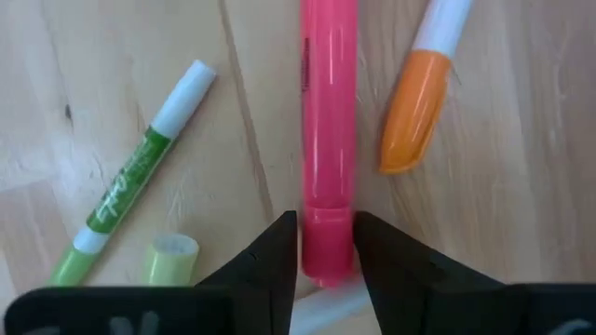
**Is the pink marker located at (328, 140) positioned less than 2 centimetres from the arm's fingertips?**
No

